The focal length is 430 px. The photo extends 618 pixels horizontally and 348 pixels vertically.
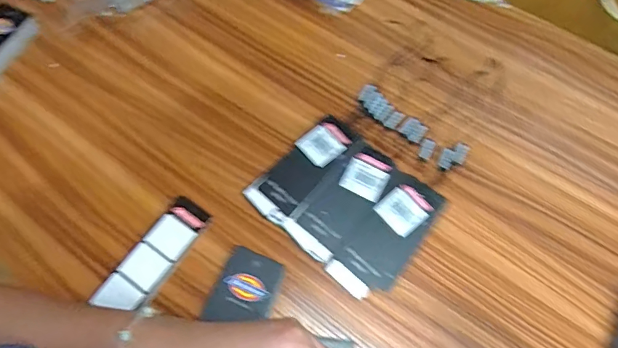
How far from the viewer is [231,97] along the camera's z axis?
0.470 m

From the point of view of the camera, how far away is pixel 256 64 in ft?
1.596

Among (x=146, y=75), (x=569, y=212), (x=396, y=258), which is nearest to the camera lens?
(x=396, y=258)

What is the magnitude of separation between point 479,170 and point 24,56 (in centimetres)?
51.5

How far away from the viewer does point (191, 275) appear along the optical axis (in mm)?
388

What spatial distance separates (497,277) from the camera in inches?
15.50

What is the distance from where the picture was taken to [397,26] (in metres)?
0.512

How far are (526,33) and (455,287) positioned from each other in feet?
1.044

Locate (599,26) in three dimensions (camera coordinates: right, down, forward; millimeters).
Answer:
(341, -173, 504)

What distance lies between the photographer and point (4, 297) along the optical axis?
312mm

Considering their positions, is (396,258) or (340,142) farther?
(340,142)

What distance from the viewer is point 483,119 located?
0.460 metres

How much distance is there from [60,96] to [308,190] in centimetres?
30.3

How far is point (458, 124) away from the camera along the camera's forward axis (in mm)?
458

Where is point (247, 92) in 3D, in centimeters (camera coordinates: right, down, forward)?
(-6.9, -9.1, 47.6)

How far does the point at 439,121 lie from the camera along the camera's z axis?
1.502 ft

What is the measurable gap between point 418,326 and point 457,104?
23.9 cm

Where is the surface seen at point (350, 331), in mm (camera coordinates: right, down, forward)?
(36, 136, 371)

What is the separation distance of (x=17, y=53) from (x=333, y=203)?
0.397m

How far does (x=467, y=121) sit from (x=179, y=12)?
1.177 feet

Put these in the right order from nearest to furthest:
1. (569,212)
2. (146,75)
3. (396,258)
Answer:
(396,258), (569,212), (146,75)

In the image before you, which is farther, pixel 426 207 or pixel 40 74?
pixel 40 74

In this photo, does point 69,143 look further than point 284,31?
No
